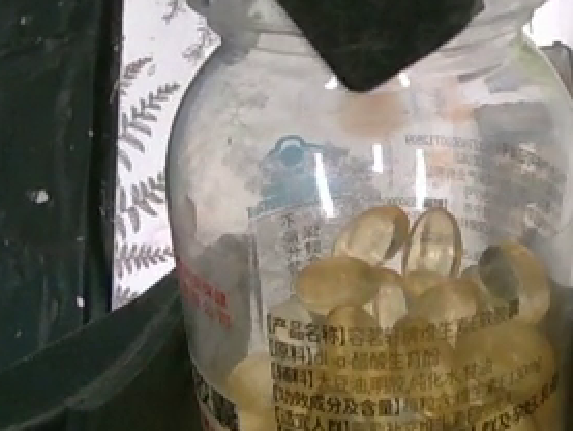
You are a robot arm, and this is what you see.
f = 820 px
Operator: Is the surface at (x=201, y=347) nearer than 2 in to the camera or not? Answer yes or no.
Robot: no
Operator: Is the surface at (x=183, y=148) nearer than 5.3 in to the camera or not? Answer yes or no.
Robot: yes
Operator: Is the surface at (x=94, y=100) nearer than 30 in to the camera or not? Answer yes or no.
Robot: yes
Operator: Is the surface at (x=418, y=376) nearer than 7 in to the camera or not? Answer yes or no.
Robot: yes
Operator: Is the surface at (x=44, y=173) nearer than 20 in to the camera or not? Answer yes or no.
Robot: yes
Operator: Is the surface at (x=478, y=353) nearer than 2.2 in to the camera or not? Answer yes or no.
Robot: no
